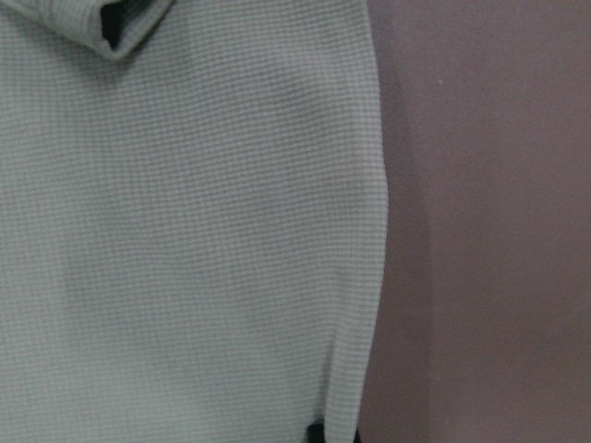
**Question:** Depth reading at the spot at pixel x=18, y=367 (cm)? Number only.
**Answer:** 14.5

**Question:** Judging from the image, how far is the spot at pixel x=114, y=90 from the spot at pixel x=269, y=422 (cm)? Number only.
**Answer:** 12.2

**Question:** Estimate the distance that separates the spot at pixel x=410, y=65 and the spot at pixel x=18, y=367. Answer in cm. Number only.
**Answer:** 16.8

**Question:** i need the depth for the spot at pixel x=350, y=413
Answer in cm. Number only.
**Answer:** 13.6

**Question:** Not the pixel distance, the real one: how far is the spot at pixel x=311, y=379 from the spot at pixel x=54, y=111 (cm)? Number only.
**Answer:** 12.3

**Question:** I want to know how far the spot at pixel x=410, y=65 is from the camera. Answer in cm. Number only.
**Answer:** 14.4

